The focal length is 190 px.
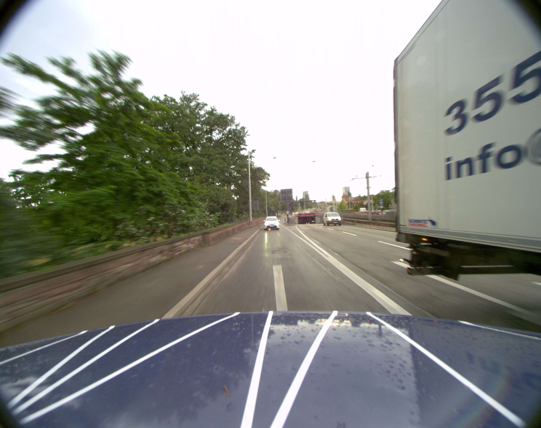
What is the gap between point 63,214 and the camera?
6097 millimetres

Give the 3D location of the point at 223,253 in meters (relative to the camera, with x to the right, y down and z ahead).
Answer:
(-2.11, 1.63, 8.28)

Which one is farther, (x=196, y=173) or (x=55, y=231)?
(x=196, y=173)

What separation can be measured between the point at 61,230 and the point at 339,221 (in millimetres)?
26788

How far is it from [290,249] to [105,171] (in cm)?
835

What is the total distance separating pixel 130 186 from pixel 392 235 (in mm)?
10061

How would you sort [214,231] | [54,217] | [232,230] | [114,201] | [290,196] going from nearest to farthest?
[54,217] → [114,201] → [214,231] → [232,230] → [290,196]

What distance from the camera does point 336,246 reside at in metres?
8.76

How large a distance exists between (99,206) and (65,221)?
162 centimetres

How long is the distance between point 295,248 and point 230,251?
9.95 feet

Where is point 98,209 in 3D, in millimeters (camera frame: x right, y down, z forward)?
(-7403, -275, 8118)

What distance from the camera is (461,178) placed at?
2.05 m

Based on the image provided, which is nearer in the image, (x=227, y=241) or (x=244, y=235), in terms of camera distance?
(x=227, y=241)

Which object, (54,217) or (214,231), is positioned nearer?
(54,217)

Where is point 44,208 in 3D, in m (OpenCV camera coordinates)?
(-7.01, -0.22, 5.87)

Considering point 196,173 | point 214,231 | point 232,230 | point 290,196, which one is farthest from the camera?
point 290,196

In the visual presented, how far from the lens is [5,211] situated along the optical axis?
392cm

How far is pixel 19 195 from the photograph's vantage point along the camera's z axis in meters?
61.0

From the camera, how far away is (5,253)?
4.40 metres

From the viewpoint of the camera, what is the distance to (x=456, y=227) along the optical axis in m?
2.16

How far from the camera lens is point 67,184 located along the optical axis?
9.28 metres

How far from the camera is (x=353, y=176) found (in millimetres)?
31830

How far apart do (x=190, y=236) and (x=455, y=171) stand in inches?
372
